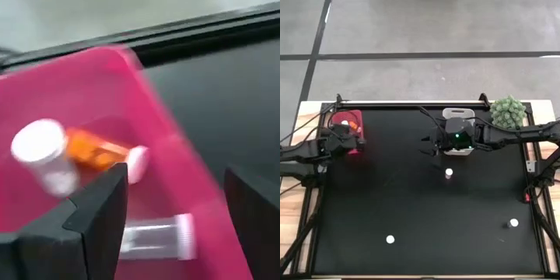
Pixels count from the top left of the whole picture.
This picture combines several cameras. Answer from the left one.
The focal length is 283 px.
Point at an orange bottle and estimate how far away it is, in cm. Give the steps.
Position in the image: (92, 149)
Endpoints: (100, 170), (108, 141)
Span in the image = √((108 - 100)² + (170 - 141)²) = 30 px
Physical span ≈ 2.3 cm
Distance from the camera = focal length × physical span / span in the image = 283 × 2.3 / 30 = 21.7 cm
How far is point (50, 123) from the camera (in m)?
0.168
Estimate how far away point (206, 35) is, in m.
0.296
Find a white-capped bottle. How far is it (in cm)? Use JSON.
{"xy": [45, 155], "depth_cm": 15.8}
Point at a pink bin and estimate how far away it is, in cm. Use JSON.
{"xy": [158, 132], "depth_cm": 18.3}
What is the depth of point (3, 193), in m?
0.206
